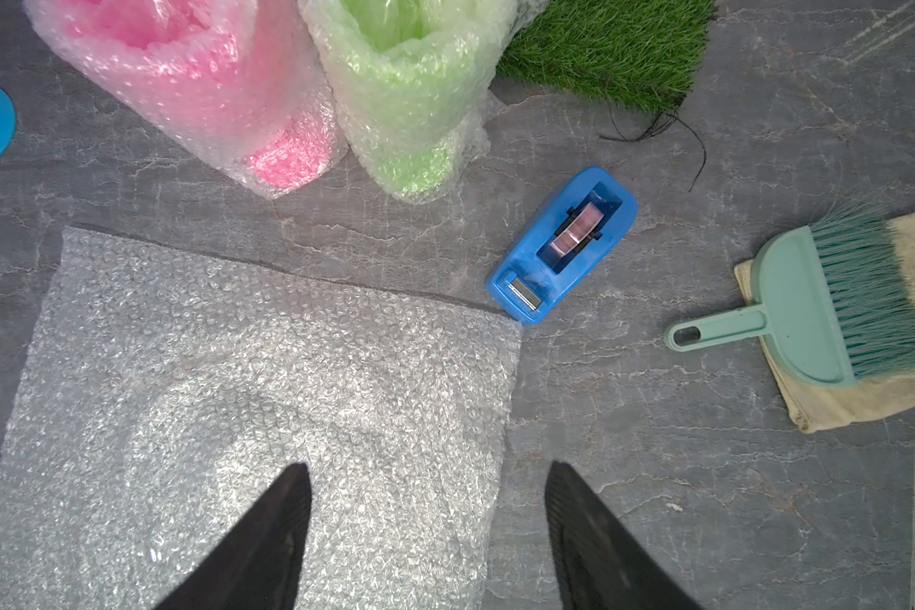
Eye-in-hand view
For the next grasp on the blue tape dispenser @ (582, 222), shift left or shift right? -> The answer is right.
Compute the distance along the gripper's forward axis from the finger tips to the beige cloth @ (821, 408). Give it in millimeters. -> 157 millimetres.
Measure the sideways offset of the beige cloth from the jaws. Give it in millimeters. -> Best guess: 309 millimetres right.
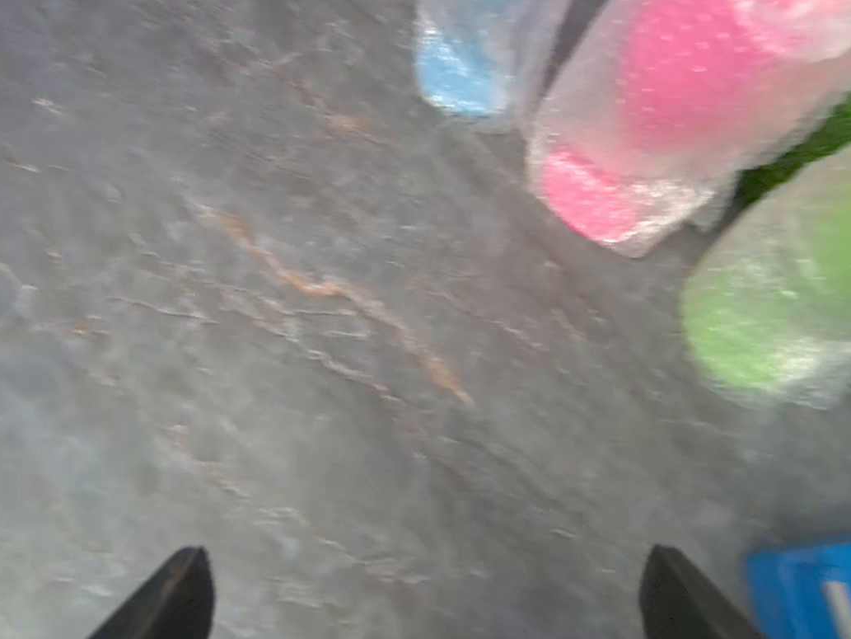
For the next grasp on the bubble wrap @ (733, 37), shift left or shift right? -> The answer is right.
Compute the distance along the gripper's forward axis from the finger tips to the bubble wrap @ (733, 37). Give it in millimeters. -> 175 millimetres.
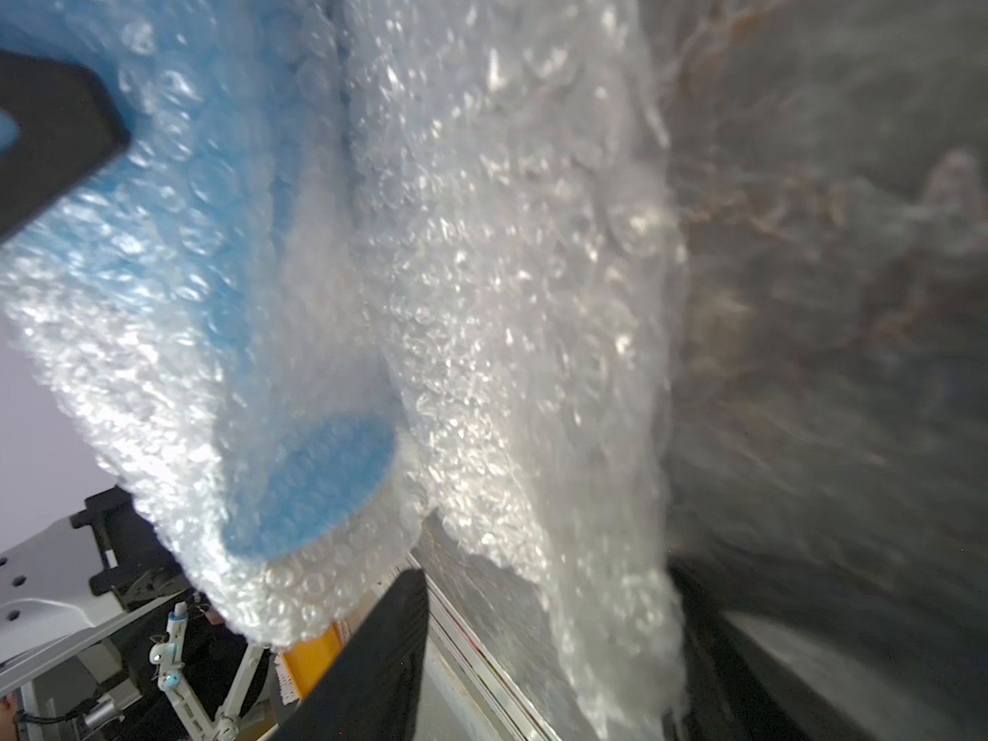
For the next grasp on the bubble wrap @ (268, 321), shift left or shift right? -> The answer is left.
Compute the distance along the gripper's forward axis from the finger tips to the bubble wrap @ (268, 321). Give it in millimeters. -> 43 millimetres.
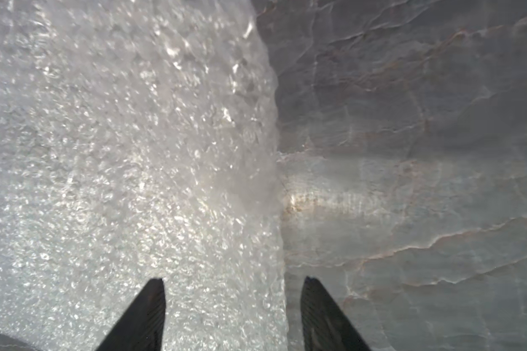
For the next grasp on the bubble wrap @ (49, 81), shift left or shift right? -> The answer is left.
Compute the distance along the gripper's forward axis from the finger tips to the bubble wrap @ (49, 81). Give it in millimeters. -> 89 millimetres.
